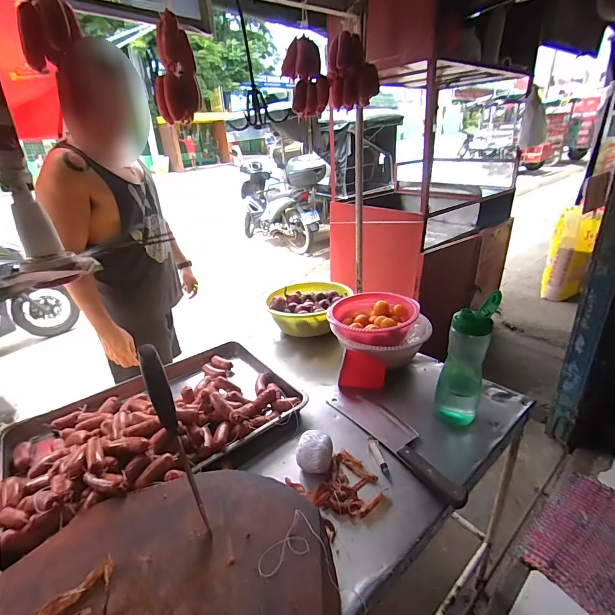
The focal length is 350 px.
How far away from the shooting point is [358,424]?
2.515ft

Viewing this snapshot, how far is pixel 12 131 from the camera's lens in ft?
1.704

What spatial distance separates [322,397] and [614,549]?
1.110 m

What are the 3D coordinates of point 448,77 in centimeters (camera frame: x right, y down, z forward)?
(74.6, -121.7, 185.9)

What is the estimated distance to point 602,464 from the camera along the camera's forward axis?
1.449 meters

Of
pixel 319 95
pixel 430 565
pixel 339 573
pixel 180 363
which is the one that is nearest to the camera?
pixel 339 573

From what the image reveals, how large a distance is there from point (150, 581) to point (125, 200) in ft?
3.582

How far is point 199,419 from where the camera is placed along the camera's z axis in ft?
2.343

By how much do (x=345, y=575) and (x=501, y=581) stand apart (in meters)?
0.922

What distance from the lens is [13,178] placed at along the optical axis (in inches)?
20.80

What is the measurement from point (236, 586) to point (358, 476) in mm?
295

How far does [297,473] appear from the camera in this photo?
66.9 centimetres

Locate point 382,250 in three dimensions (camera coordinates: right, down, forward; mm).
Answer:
(366, -277, 1712)

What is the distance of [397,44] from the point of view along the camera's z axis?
1442 mm

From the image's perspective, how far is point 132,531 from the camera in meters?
0.500

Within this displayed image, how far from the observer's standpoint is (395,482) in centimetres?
64.2

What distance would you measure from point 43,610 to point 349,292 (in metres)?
0.955

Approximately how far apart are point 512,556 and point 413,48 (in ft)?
6.137

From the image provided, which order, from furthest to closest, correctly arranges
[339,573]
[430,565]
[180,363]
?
[430,565]
[180,363]
[339,573]

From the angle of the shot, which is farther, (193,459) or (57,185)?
(57,185)

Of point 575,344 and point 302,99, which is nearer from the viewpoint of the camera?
point 302,99

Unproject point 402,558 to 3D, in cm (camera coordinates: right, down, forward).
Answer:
(14.3, 37.9, 53.1)

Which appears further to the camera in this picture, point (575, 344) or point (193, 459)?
point (575, 344)
